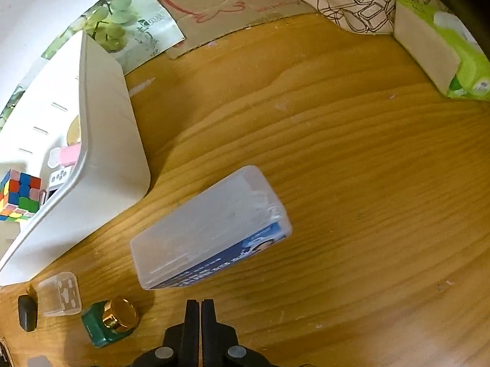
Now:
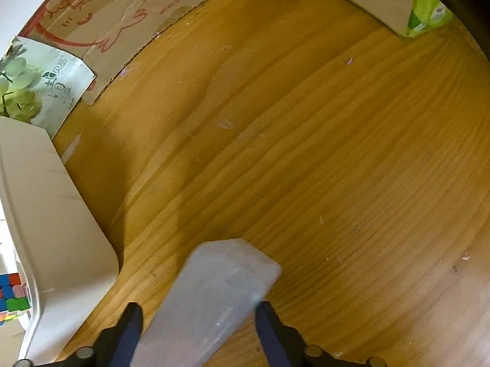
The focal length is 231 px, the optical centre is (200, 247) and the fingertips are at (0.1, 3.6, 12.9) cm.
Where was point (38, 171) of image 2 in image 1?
[111, 89]
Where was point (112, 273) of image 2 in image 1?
[141, 191]
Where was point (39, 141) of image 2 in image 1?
[115, 70]
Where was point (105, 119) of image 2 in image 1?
[181, 73]
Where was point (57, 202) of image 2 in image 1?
[117, 116]
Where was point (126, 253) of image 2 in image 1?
[161, 179]
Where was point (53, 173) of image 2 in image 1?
[119, 96]
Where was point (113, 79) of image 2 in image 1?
[200, 46]
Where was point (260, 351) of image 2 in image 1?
[251, 300]
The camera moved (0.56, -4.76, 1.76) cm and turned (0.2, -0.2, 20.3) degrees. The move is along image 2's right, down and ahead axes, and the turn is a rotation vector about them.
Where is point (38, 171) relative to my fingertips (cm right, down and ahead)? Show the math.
Match in image 1: (111, 89)
Lens distortion: too large to triangulate
Depth by eye ~ 15.5 cm
Right of the camera ~ -13.9 cm
Down from the camera ~ -6.5 cm
Offset = (right, down, depth) - fingertips = (-13.9, -6.5, 15.5) - (0.1, 3.6, 12.9) = (-14.0, -10.1, 2.6) cm
Would the fingertips close on that exact spot? no
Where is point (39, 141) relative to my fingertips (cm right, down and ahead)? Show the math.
Match in image 1: (115, 70)
Lens distortion: too large to triangulate
Depth by eye ~ 18.1 cm
Right of the camera ~ -17.0 cm
Down from the camera ~ -11.2 cm
Offset = (right, down, depth) - fingertips = (-17.0, -11.2, 18.1) - (0.1, 3.6, 12.9) = (-17.1, -14.8, 5.2) cm
Would the fingertips close on that exact spot? no
